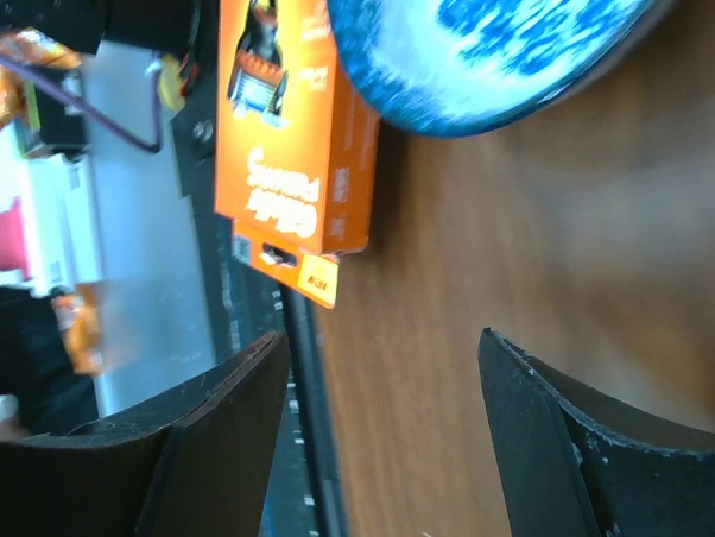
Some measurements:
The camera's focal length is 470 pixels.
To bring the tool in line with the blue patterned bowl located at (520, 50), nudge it right.
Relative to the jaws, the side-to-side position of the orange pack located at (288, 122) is 4.1 cm left.
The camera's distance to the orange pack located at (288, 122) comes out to 19.7 cm.
